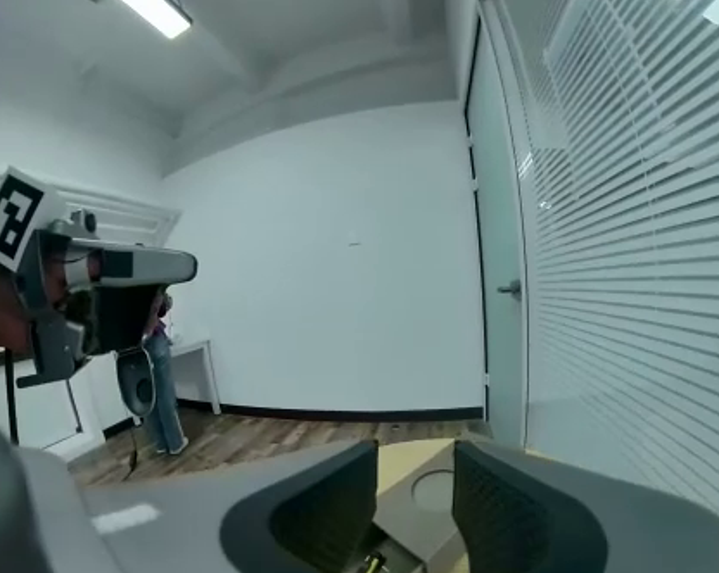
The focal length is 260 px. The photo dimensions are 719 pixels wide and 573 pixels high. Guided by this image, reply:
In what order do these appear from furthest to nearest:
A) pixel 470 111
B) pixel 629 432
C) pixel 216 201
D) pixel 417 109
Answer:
pixel 216 201 → pixel 417 109 → pixel 470 111 → pixel 629 432

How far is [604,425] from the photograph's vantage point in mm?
329

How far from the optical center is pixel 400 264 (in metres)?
1.847

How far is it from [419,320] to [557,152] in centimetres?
143.0

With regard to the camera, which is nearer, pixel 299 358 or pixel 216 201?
pixel 299 358

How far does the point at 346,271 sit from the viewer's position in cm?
197.4

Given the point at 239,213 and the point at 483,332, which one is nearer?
the point at 483,332

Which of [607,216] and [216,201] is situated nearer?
[607,216]

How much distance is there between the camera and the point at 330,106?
6.699ft

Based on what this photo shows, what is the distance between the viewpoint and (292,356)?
212.2cm

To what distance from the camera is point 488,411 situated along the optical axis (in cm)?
158.7

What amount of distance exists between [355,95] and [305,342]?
81.46 inches

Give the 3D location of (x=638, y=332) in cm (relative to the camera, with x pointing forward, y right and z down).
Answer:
(26.7, 44.4, 6.4)

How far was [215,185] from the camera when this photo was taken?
238.8 cm

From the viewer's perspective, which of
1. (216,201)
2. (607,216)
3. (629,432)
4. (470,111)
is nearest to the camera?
(629,432)

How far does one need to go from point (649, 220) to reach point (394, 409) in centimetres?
195.5

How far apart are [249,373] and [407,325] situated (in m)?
1.492

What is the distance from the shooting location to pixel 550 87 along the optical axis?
0.475 metres

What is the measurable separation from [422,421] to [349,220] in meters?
1.637

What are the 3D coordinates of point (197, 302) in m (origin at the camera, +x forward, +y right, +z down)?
(2.442, -1.581, 0.132)

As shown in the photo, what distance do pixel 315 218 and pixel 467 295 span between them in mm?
1289

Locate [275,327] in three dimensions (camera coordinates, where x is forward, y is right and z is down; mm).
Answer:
(2166, -702, 327)

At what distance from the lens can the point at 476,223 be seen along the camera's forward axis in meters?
1.662
